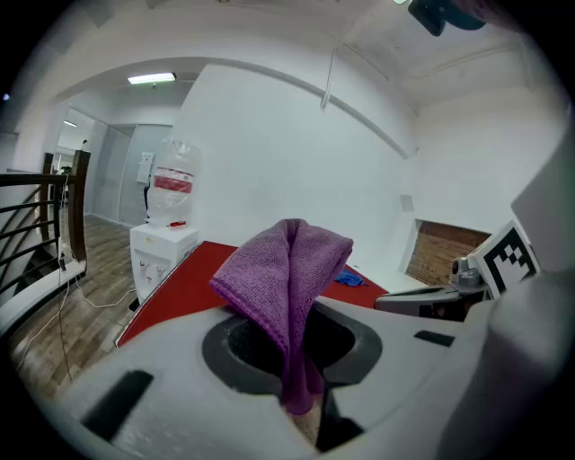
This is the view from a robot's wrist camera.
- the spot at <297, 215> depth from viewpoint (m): 1.019
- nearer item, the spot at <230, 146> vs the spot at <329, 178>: spot at <230, 146>
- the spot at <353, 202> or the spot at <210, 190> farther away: spot at <353, 202>
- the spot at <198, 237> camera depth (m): 0.827
